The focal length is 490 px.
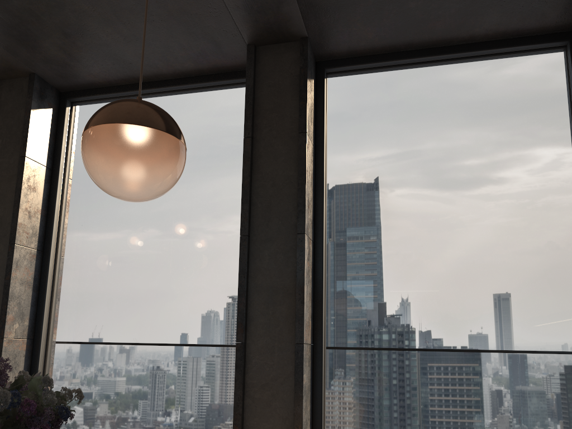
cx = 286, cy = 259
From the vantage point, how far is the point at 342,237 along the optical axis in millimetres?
2978

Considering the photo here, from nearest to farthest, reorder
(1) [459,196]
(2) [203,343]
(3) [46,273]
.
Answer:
(1) [459,196], (2) [203,343], (3) [46,273]

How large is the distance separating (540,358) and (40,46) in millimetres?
3459

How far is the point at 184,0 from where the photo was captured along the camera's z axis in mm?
2649

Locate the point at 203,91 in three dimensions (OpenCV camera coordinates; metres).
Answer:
(-0.57, -1.16, 3.39)

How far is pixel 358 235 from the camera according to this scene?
2.95 metres

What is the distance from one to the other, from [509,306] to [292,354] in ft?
3.96

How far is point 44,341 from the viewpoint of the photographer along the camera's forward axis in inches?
131

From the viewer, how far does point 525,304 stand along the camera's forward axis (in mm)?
2669

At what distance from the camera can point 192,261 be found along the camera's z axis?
319cm

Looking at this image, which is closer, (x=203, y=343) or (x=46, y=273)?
(x=203, y=343)

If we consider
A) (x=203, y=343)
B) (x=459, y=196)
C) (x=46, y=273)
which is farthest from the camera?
(x=46, y=273)

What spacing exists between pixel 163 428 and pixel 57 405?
246 centimetres

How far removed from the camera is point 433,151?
2.94m

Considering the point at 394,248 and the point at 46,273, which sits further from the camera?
the point at 46,273

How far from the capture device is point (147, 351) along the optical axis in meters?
3.15

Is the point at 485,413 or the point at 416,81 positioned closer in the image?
the point at 485,413

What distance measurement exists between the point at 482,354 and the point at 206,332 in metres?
1.61

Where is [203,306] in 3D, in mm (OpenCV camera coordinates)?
(-524, 295, 3115)

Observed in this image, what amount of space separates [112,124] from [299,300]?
1.74 metres

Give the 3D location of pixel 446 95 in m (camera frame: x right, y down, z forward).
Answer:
(0.97, -0.99, 2.98)

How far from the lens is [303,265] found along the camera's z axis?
270cm

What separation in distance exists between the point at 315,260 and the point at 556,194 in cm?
138
